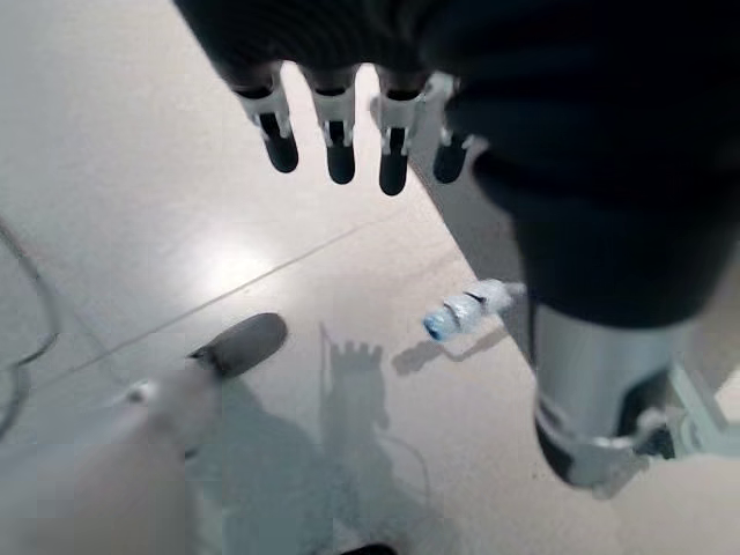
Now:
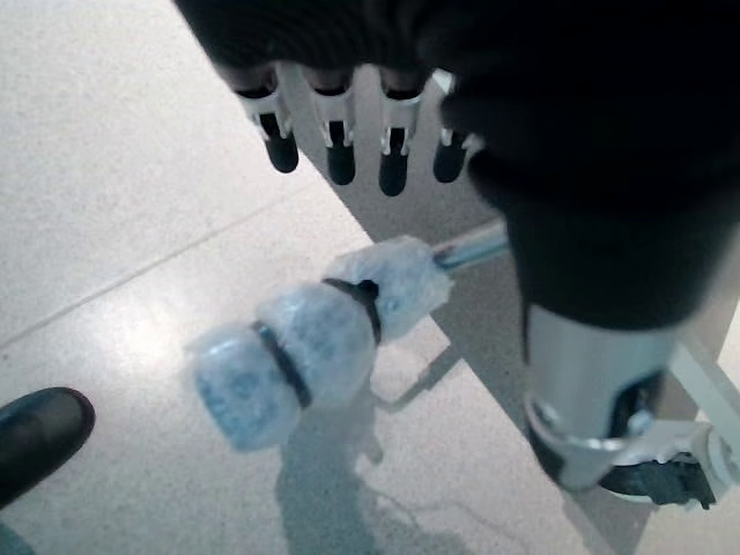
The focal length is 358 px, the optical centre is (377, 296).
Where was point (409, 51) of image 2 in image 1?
on the gripper
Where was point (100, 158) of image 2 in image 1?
[307, 176]
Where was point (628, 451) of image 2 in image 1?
hidden
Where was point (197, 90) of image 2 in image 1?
[367, 126]
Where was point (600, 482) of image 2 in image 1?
hidden
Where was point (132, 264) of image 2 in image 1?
[323, 249]
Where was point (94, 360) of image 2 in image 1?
[302, 305]
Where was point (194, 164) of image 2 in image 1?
[362, 182]
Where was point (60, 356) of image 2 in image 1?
[285, 300]
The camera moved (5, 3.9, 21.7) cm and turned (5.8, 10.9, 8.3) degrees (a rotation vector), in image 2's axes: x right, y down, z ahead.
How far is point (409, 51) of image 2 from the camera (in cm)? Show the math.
In image 1: it moves with the camera, so can't triangulate
Depth: about 7.5 cm
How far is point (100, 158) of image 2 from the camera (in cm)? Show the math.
In image 1: (307, 176)
Lens distortion: small
With the camera's turn undone = (307, 176) rotated by (-5.8, -10.9, -8.3) degrees = (221, 226)
Parallax in x = 221 - 100 = 121 px
Pixels from centre = 221 - 377 = -156 px
Depth = (focal length * move right - pixels from centre * move ahead) / parallax = (358 * 5 - (-156) * 21.7) / 121 = (1790 - (-3385.2)) / 121 = 5175.2 / 121 = 42.8 cm
